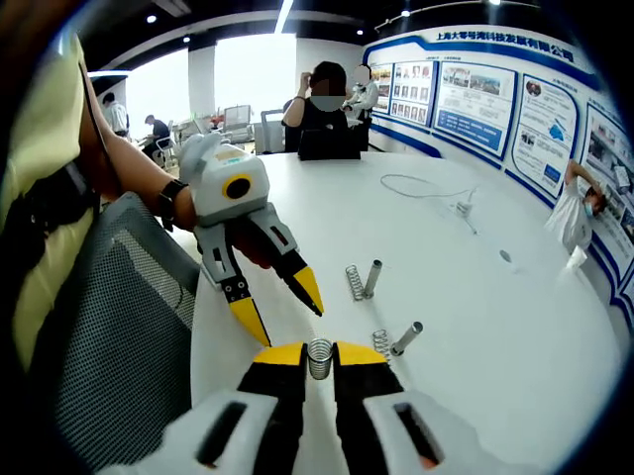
Of the point at (226, 362) and the spring at (317, 359), which lies nearer to the camera?
The spring at (317, 359).
Okay, the point at (277, 224) versus the point at (407, 100): which one's closer to the camera?
The point at (277, 224).
From the camera, how far is the point at (233, 173)?
15.3 cm.
Check whether the distance from the camera to the point at (384, 78) is below 100 cm. (Y/N)
N.
the point at (393, 92) further from lens than the point at (395, 381)
(Y/N)
Y.
Work out how far the spring at (317, 359) is from the point at (393, 92).
403.4 cm.
